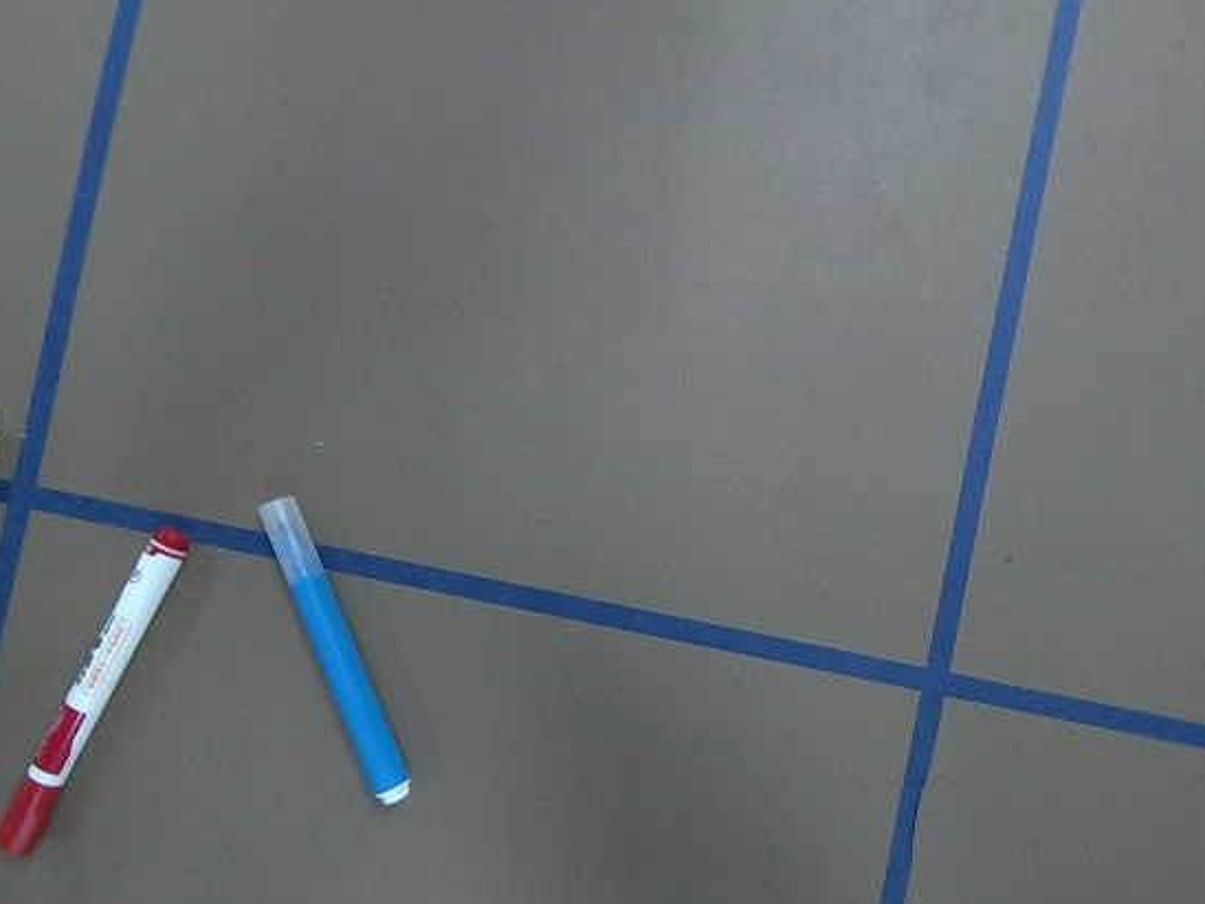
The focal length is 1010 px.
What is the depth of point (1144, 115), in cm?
44.3
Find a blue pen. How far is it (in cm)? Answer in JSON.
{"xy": [361, 711], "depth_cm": 41.4}
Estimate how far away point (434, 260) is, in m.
0.44
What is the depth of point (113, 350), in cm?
43.4
